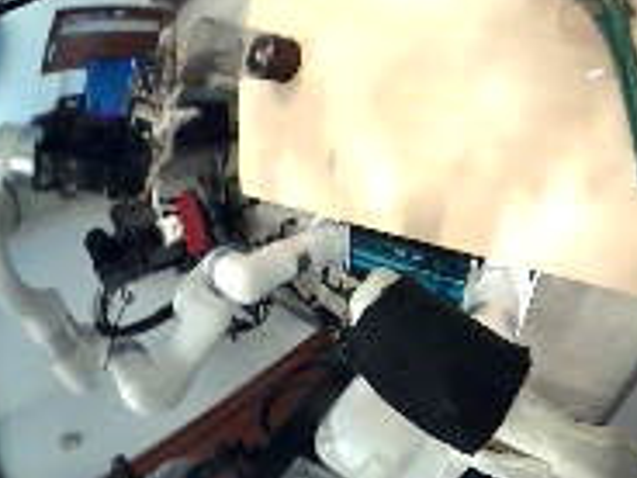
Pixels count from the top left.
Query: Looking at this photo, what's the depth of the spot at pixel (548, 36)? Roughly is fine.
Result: That's 22 centimeters.
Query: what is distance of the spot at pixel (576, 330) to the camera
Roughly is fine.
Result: Depth: 74 centimeters.
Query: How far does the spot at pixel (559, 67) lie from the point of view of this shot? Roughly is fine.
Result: I'd say 23 centimeters.
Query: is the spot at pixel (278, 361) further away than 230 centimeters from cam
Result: Nope.
